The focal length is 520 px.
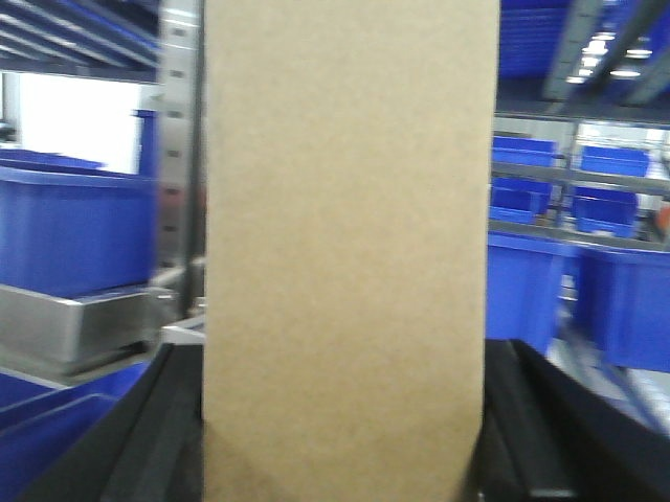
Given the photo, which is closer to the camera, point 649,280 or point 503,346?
point 503,346

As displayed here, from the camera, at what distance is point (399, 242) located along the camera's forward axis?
3.31 inches

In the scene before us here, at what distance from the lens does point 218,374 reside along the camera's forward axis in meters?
0.09

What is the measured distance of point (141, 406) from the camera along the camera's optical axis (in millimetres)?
84

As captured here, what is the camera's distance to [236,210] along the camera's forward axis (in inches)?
3.33

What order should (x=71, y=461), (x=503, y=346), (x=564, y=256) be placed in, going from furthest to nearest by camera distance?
(x=564, y=256), (x=503, y=346), (x=71, y=461)

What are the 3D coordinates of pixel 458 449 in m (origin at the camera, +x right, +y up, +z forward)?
(0.020, -0.036, 0.086)

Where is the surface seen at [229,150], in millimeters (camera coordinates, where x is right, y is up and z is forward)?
(-17, 14, 85)

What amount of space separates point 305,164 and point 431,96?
2.3 cm

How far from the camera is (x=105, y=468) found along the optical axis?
69 millimetres

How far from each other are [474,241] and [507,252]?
0.62 metres

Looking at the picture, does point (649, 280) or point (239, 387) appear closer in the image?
point (239, 387)

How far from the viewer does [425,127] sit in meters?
0.08

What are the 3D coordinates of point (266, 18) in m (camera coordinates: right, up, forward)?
(-0.011, 0.035, 0.084)

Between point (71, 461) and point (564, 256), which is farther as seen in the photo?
point (564, 256)

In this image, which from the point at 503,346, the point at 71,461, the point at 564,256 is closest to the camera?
the point at 71,461

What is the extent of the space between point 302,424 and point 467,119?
0.06 m

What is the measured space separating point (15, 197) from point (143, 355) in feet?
0.83

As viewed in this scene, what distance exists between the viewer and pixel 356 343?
0.09m

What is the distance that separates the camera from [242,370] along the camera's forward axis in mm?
86

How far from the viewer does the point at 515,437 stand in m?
0.08

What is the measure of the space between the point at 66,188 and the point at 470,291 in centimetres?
69.0

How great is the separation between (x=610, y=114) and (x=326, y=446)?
1.36 meters
